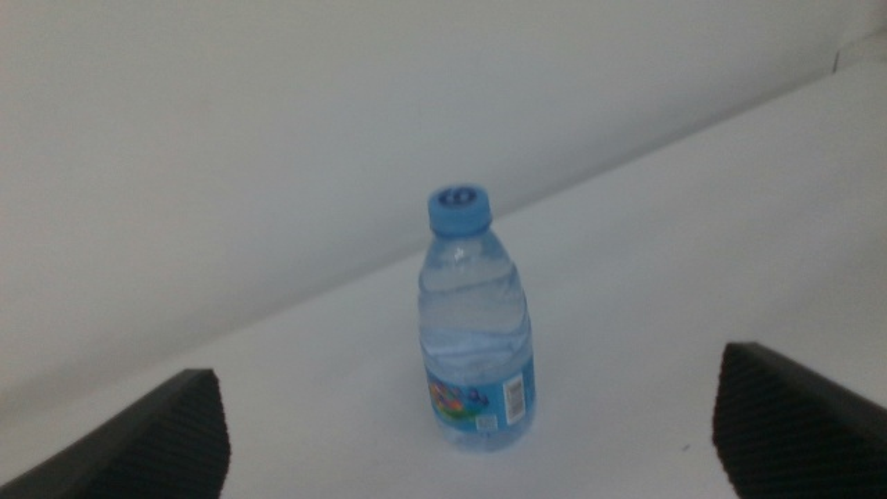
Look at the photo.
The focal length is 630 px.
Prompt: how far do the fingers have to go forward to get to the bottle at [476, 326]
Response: 194 millimetres

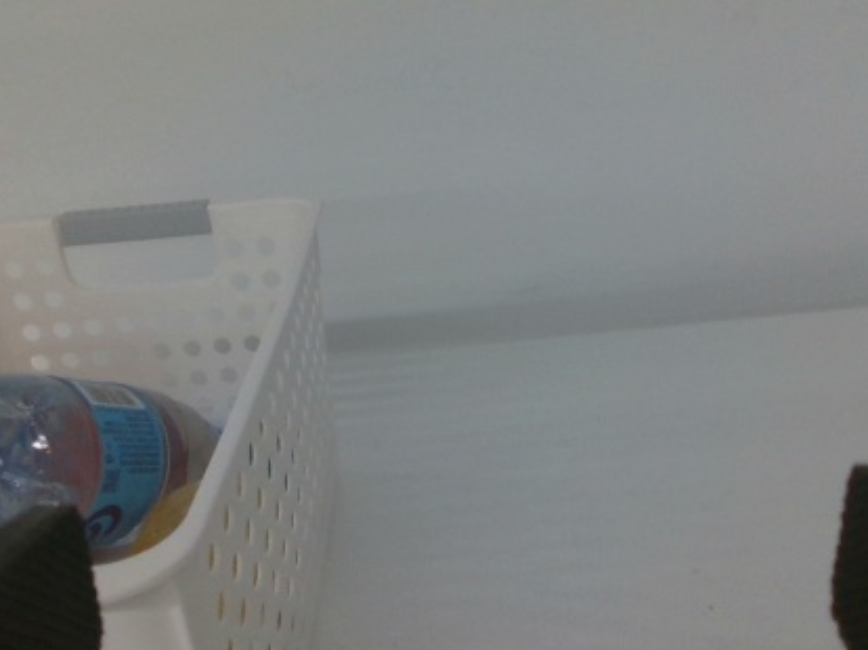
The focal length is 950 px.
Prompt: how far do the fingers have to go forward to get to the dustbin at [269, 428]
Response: 172 millimetres

